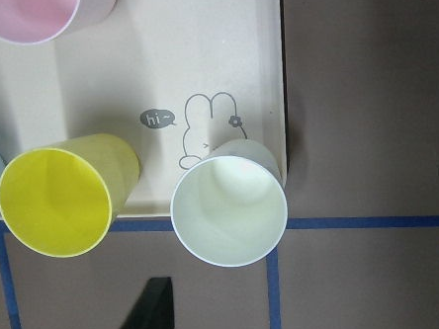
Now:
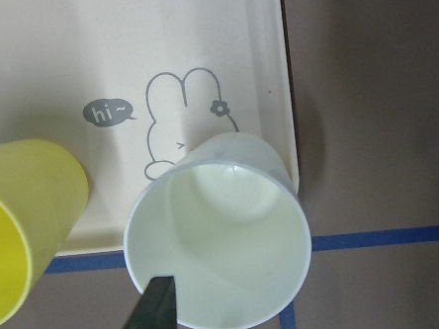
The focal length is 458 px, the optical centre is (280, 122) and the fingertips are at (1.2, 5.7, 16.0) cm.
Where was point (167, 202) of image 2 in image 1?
[196, 184]
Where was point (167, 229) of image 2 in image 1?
[195, 202]
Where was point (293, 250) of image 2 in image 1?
[276, 221]
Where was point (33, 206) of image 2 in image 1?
[112, 178]
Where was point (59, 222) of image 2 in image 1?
[125, 192]
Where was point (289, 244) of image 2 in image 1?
[275, 217]
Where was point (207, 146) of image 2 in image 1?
[224, 147]
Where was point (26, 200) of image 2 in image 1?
[109, 173]
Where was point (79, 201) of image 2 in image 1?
[134, 179]
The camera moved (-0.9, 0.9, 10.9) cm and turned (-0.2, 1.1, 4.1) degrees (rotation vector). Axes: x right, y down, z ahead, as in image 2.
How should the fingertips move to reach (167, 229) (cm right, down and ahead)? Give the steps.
Same point in image 1: (195, 202)
Lens distortion: small
Corrected for the turn = (195, 202) rotated by (0.2, -1.1, -4.1) degrees = (192, 207)
Parallax in x = 192 - 167 = 25 px
Pixels from centre = 192 - 280 = -88 px
Depth = (focal length · move right - pixels from centre · move ahead) / parallax = (458 · (-0.9) - (-88) · 10.9) / 25 = (-412.2 - (-959.2)) / 25 = 547 / 25 = 21.9 cm
Right of the camera = (x - centre x) · depth / focal length = (167 - 280) · 21.9 / 458 = -5.4 cm
Down from the camera = (y - centre y) · depth / focal length = (229 - 122) · 21.9 / 458 = 5.1 cm
From the fingertips = (right, down, depth) - fingertips = (-5.4, 5.1, 21.9) - (1.2, 5.7, 16.0) = (-6.6, -0.6, 5.9) cm
Would the fingertips close on that exact spot? no
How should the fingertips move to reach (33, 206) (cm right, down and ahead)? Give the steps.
Same point in image 1: (112, 178)
Lens distortion: small
Corrected for the turn = (112, 178) rotated by (0.2, -1.1, -4.1) degrees = (106, 189)
Parallax in x = 106 - 33 = 73 px
Pixels from centre = 106 - 280 = -174 px
Depth = (focal length · move right - pixels from centre · move ahead) / parallax = (458 · (-0.9) - (-174) · 10.9) / 73 = (-412.2 - (-1896.6)) / 73 = 1484.4 / 73 = 20.3 cm
Right of the camera = (x - centre x) · depth / focal length = (33 - 280) · 20.3 / 458 = -10.9 cm
Down from the camera = (y - centre y) · depth / focal length = (206 - 122) · 20.3 / 458 = 3.7 cm
From the fingertips = (right, down, depth) - fingertips = (-10.9, 3.7, 20.3) - (1.2, 5.7, 16.0) = (-12.1, -2.0, 4.3) cm
Would the fingertips close on that exact spot? no
